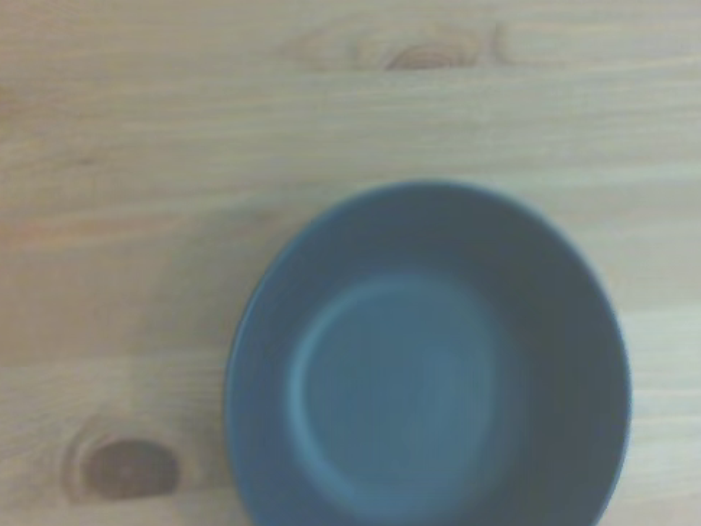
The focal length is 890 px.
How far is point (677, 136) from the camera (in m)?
0.34
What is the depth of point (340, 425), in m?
0.30
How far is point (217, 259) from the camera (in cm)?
30.7
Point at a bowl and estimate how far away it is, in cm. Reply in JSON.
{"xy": [429, 374], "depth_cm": 31.0}
